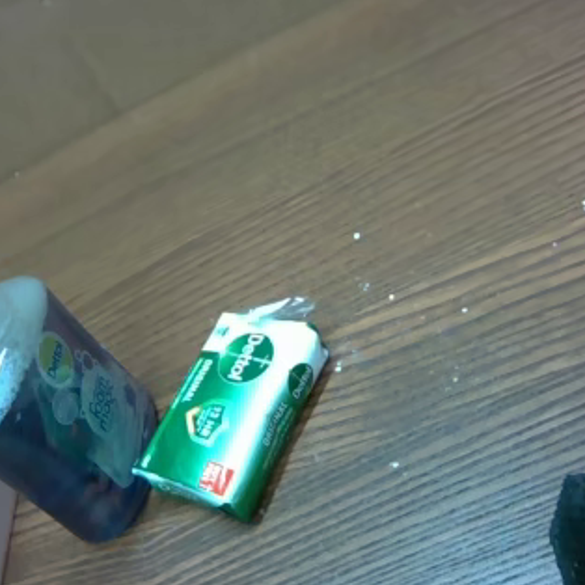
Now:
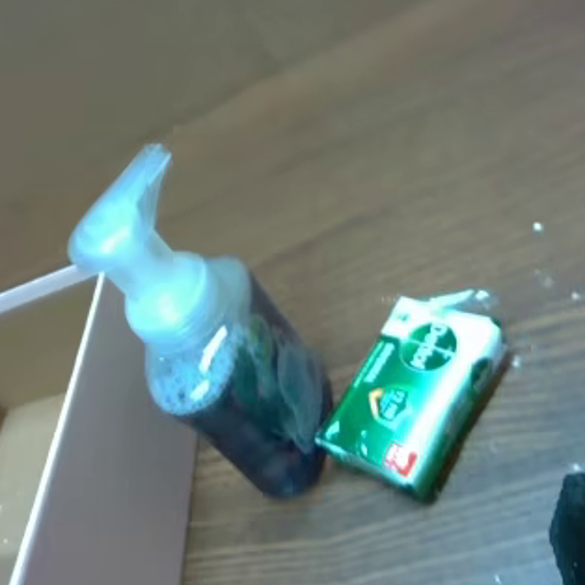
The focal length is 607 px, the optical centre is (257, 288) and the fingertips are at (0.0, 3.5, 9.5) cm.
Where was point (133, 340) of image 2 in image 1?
out of view
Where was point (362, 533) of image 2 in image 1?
[186, 568]
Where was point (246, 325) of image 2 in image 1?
[36, 343]
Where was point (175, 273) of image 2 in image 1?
out of view
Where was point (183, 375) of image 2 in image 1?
out of view
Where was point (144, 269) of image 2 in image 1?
out of view
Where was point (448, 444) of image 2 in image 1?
[268, 457]
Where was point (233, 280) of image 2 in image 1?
[23, 297]
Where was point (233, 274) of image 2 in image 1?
[25, 292]
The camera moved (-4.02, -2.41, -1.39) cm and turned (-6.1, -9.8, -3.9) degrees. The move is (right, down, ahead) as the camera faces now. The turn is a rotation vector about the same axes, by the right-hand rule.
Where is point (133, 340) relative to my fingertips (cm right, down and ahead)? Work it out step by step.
In image 1: out of view, so can't triangulate
Depth ≈ 32.7 cm
Right of the camera = (x - centre x) · depth / focal length = (133 - 257) · 32.7 / 607 = -6.7 cm
Down from the camera = (y - centre y) · depth / focal length = (340 - 288) · 32.7 / 607 = 2.8 cm
Offset = (right, down, depth) - fingertips = (-6.7, 2.8, 32.7) - (0.0, 3.5, 9.5) = (-6.7, -0.7, 23.2) cm
Between the fingers? no
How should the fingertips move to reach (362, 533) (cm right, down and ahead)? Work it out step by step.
In image 1: (186, 568)
Lens distortion: small
Without the rotation = (186, 568) rotated by (6.1, 9.8, 3.9) degrees = (275, 490)
Disparity in x = 275 - 362 = -87 px
Pixels from centre = 275 - 257 = 18 px
Depth = (focal length · move right - pixels from centre · move ahead) / disparity = (607 · (-4.02) - 18 · (-1.39)) / (-87) = (-2440.14 - (-25.02)) / (-87) = -2415.12 / (-87) = 27.8 cm
Right of the camera = (x - centre x) · depth / focal length = (362 - 257) · 27.8 / 607 = 4.8 cm
Down from the camera = (y - centre y) · depth / focal length = (533 - 288) · 27.8 / 607 = 11.2 cm
Offset = (right, down, depth) - fingertips = (4.8, 11.2, 27.8) - (0.0, 3.5, 9.5) = (4.8, 7.7, 18.3) cm
Between the fingers? no
